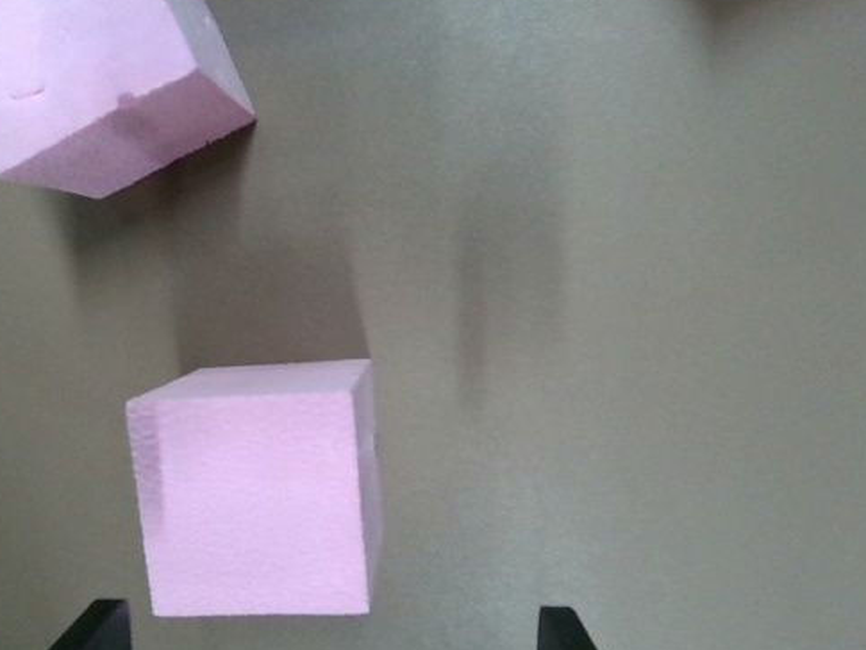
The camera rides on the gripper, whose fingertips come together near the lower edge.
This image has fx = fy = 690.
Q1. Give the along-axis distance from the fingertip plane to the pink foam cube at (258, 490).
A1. approx. 0.016 m

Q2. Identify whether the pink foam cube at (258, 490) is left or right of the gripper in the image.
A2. left

